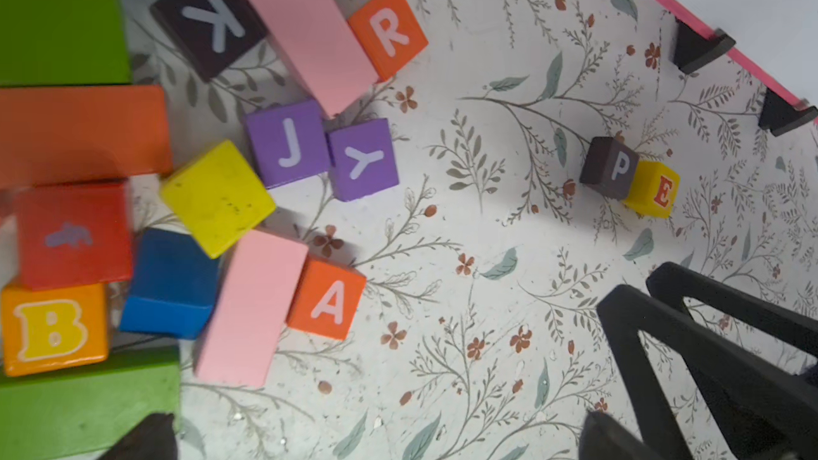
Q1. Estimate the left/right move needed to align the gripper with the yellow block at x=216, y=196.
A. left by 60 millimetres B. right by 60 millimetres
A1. A.

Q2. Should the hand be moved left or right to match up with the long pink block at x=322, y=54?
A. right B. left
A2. B.

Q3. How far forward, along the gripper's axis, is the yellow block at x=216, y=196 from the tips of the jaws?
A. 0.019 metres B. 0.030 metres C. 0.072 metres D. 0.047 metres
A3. C.

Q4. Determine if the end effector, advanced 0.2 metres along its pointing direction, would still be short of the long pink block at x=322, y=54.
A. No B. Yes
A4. A.

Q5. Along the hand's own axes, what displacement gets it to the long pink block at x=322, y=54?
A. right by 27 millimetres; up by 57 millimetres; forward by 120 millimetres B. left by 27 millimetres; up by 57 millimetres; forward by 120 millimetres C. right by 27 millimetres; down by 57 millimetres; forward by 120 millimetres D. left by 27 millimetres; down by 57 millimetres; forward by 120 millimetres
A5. B.

